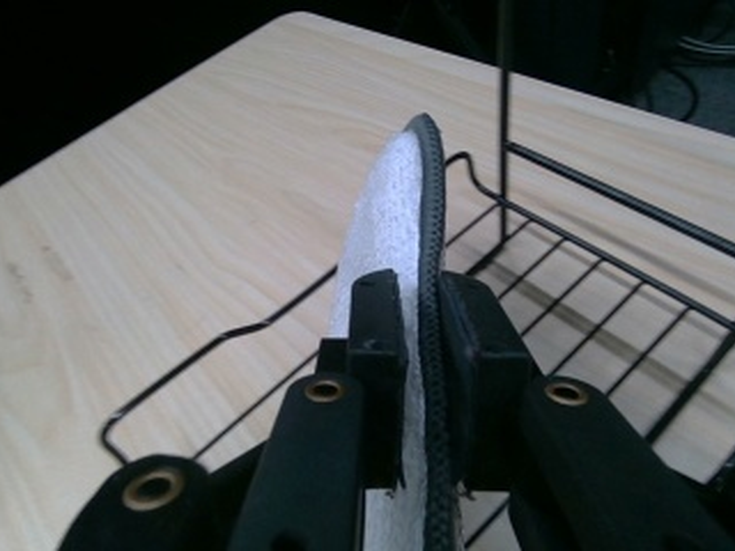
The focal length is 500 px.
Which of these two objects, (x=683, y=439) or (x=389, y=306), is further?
(x=683, y=439)

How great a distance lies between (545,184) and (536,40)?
1.062m

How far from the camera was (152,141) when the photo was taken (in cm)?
39.9

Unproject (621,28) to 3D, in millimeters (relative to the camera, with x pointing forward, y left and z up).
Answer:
(1139, -583, 567)

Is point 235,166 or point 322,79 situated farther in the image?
point 322,79

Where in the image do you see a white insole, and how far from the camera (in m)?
(393, 219), 0.133 m

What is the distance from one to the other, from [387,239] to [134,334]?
0.656 feet

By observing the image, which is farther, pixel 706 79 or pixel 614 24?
pixel 706 79

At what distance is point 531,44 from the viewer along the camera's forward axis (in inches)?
46.35

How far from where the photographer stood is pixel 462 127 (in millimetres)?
323

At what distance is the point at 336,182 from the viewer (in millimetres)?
315

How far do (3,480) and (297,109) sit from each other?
29.3 cm

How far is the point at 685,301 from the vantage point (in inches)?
7.00

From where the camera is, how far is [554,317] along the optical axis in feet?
0.734

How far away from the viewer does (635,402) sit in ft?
0.635

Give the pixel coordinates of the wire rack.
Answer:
(619, 285)

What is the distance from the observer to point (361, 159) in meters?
0.325

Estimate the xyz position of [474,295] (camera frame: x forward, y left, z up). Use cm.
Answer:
(9.2, -2.0, -0.4)

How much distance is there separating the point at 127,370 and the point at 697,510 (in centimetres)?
26.5
